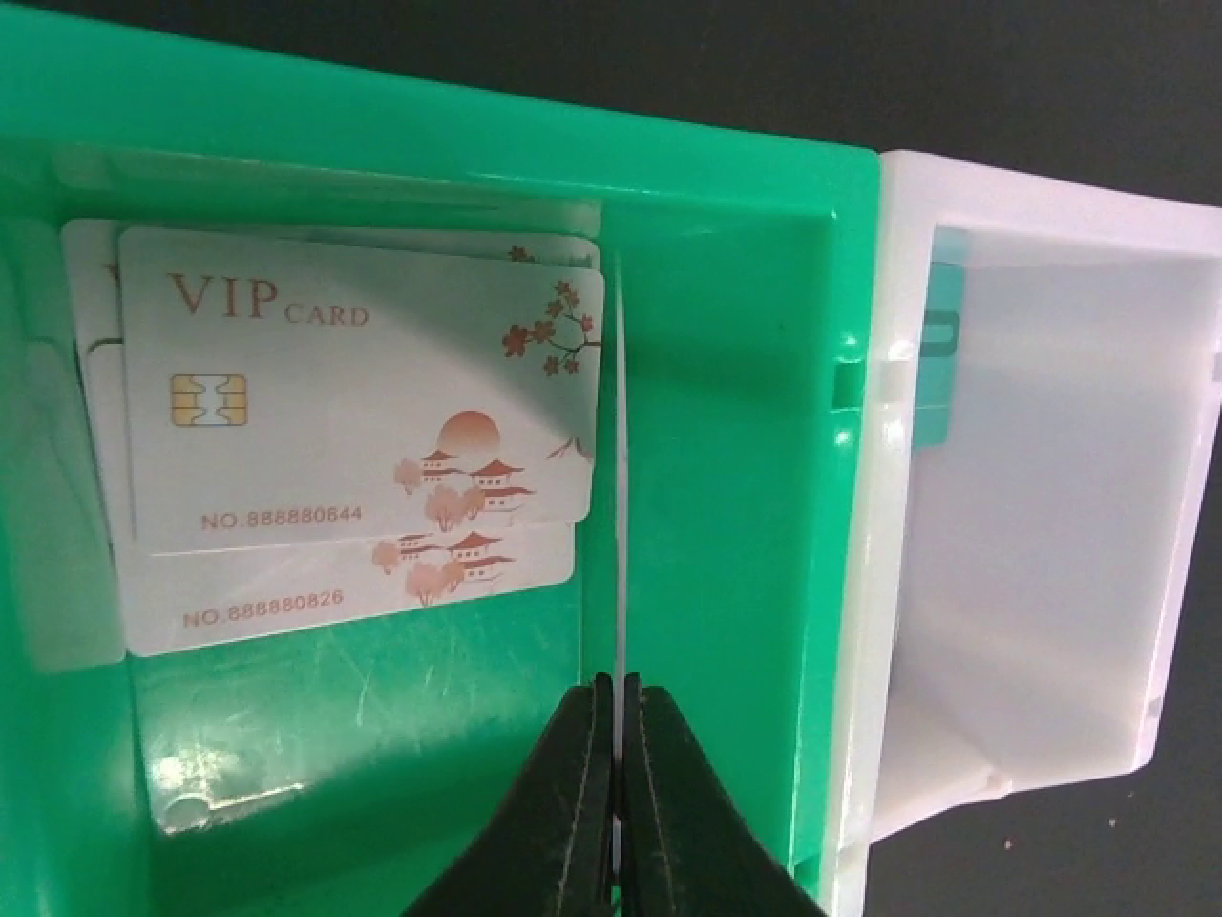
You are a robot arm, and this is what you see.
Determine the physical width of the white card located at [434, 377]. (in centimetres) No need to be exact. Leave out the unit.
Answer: 5
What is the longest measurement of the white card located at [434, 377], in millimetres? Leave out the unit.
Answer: 84
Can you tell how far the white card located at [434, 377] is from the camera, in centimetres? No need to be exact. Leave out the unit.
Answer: 14
